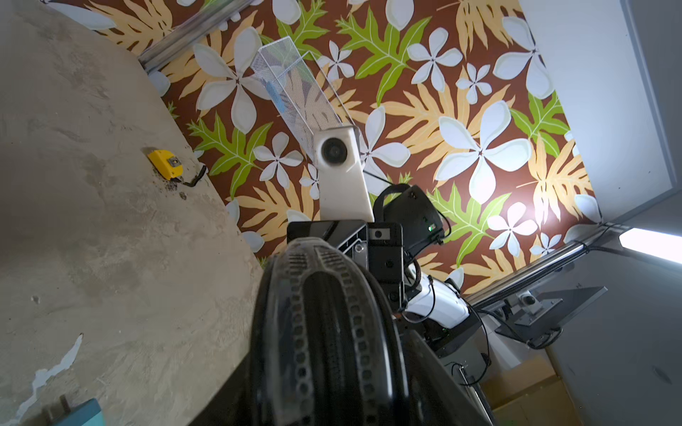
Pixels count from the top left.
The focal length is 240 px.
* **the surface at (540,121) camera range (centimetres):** 66.7
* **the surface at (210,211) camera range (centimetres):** 58.4
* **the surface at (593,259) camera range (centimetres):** 67.2
